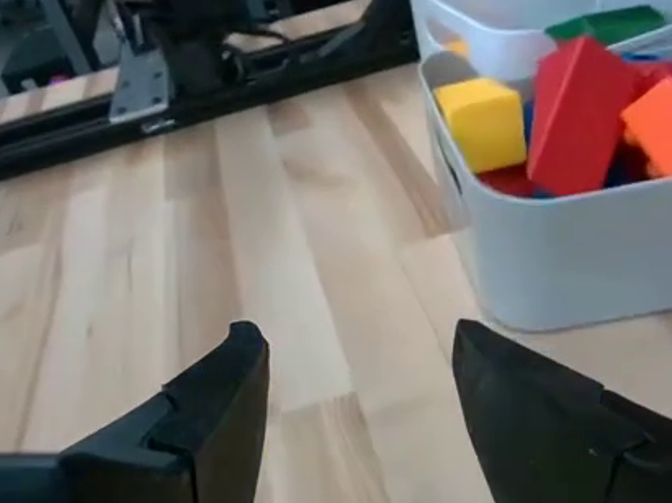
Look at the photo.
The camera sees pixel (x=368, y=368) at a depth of 241 mm.
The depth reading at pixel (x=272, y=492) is 206 mm.
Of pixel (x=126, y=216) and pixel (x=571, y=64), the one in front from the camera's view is pixel (x=571, y=64).
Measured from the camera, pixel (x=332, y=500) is 200 mm away.
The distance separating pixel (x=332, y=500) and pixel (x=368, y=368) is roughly 61 mm.
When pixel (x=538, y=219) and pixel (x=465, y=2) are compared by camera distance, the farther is pixel (x=465, y=2).
